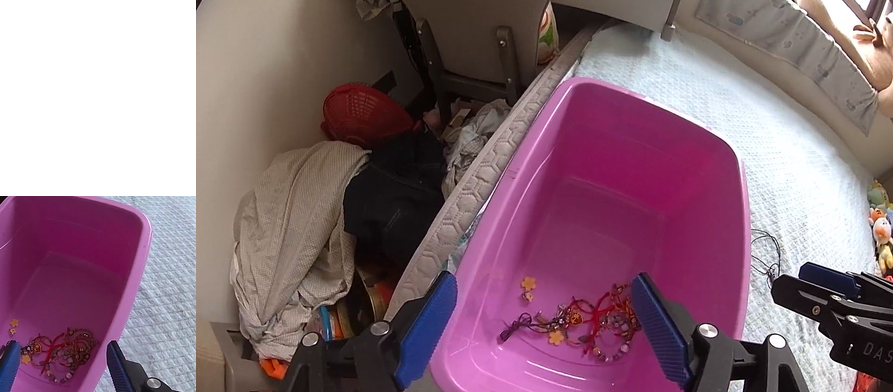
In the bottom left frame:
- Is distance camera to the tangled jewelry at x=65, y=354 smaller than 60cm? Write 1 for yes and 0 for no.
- 1
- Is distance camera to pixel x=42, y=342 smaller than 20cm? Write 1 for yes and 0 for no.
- 0
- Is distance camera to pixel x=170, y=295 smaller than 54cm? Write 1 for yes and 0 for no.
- 1
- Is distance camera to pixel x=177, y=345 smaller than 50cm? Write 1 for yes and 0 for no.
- 1
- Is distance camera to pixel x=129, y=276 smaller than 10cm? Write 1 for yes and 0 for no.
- 0
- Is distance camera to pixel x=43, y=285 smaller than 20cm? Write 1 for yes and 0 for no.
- 0
